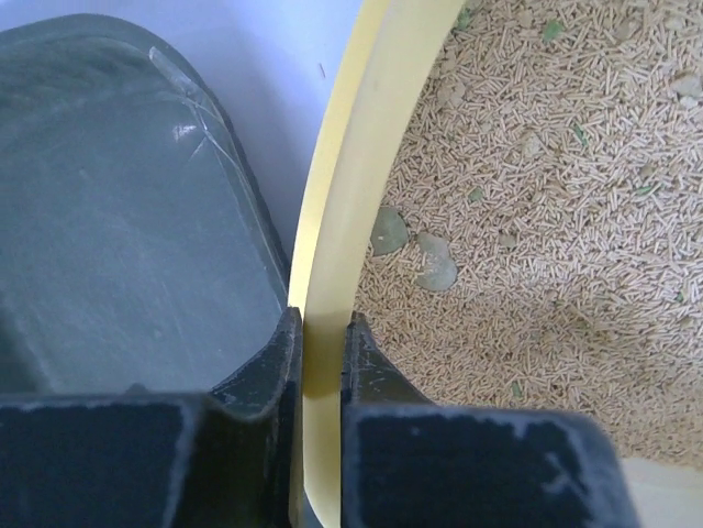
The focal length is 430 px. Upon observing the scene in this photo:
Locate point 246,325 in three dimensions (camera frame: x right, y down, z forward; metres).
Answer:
(-0.071, 0.040, 0.296)

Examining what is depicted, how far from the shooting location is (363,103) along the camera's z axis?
102mm

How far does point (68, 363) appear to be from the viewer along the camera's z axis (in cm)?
33.0

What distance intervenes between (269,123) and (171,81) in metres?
0.07

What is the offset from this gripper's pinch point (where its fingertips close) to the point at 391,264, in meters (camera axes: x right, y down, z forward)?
(0.021, -0.020, 0.085)

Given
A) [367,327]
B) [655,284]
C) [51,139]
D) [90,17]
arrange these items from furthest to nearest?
[51,139]
[655,284]
[90,17]
[367,327]

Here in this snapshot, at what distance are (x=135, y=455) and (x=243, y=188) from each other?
0.24m

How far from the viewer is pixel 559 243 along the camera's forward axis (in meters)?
0.22

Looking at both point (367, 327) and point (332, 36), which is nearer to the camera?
point (367, 327)

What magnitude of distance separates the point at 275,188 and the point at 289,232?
0.03 meters

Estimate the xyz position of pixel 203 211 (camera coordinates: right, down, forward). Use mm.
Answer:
(-93, -35, 274)

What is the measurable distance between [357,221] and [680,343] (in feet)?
0.70

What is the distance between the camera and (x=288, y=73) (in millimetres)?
242

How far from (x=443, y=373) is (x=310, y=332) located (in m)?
0.15

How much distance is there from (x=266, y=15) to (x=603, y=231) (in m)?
0.21

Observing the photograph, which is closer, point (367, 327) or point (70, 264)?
point (367, 327)

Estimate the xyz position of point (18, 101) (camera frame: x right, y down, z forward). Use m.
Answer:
(-0.195, -0.097, 0.250)

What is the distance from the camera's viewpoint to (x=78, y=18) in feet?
0.63

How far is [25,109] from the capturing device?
0.846ft

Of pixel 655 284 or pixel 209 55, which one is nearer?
pixel 655 284

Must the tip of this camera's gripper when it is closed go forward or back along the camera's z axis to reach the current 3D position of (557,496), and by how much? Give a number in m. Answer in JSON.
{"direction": "back", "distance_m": 0.115}

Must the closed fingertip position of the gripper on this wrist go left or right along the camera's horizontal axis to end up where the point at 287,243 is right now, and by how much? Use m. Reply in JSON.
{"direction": "left", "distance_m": 0.041}

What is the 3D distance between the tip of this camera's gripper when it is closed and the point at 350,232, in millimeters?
45

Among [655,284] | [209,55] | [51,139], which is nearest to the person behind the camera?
[655,284]

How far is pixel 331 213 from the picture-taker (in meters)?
0.11

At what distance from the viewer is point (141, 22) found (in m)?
0.24

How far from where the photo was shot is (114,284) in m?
0.30
